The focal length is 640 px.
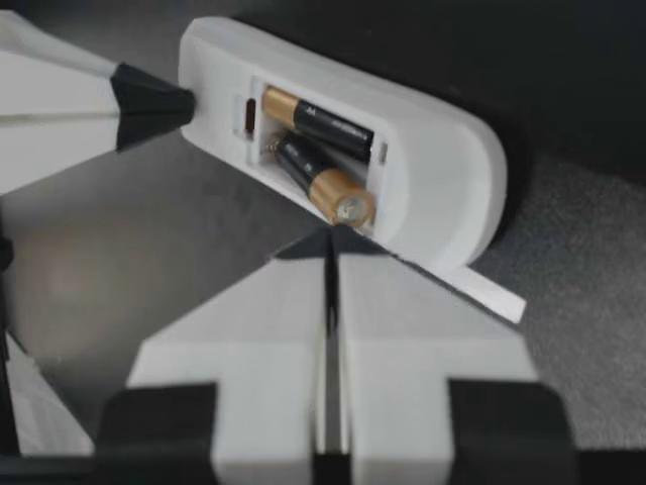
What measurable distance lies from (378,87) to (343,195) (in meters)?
0.035

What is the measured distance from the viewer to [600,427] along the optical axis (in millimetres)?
180

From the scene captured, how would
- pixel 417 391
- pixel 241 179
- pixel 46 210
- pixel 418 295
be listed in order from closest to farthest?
pixel 417 391 → pixel 418 295 → pixel 241 179 → pixel 46 210

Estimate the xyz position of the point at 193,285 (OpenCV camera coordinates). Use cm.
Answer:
(-6.6, 1.7, 33.5)

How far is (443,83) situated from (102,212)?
0.270m

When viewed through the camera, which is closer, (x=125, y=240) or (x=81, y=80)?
(x=81, y=80)

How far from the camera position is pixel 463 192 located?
0.575ft

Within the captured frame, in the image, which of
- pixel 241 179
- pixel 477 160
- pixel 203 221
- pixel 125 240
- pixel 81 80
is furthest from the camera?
pixel 125 240

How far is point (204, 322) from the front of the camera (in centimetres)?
7.6

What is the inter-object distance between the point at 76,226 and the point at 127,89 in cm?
24.3

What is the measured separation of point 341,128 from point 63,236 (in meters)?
0.326

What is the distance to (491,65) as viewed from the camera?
0.177 metres

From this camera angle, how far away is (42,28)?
39.0 centimetres

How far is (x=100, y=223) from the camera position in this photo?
0.404 metres

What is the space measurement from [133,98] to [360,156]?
0.084 metres

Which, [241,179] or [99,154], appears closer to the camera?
[99,154]

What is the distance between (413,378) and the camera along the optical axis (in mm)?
63

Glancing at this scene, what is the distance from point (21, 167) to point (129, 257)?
0.595 ft

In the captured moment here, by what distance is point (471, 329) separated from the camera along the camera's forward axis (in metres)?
0.071

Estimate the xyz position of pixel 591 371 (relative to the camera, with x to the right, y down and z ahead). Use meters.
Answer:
(0.075, 0.033, 0.178)

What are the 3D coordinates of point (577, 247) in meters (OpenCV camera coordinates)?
(0.069, -0.001, 0.172)

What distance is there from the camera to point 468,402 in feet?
0.197
